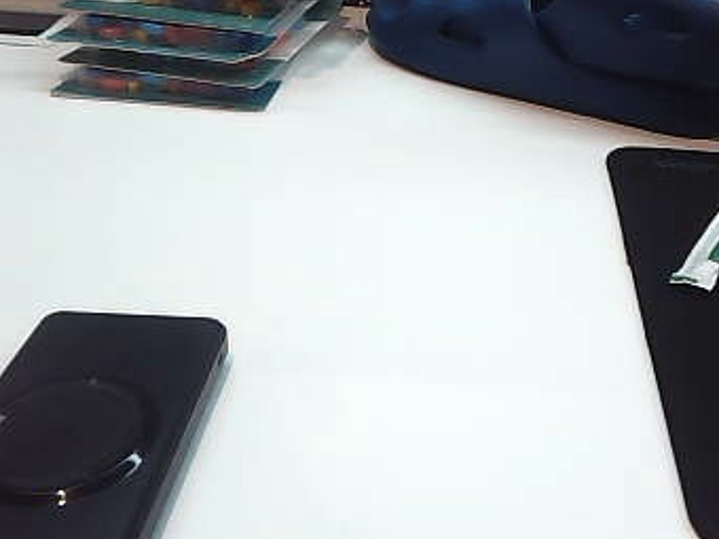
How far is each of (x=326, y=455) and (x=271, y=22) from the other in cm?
33.8

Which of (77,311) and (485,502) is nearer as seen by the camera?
(485,502)

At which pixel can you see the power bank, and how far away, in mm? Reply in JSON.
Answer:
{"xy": [47, 489], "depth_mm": 292}

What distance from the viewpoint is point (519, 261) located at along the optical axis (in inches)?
17.02

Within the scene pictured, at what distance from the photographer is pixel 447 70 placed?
60.9cm

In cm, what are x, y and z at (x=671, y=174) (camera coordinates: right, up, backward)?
(16.5, 5.0, -49.6)

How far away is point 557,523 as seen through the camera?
0.303m

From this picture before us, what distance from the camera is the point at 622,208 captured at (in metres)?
0.468

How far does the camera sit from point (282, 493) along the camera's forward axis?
0.316 meters

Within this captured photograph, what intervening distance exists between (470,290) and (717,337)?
104mm

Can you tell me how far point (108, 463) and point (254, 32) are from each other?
342 mm

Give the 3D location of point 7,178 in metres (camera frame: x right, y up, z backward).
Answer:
(-0.175, 0.046, -0.500)

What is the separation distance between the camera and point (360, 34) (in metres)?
0.692

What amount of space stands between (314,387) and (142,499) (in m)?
0.085

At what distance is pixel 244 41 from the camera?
58.2 cm

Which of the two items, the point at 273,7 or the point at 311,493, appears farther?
the point at 273,7

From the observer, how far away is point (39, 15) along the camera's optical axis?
28.09 inches

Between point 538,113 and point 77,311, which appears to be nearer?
point 77,311
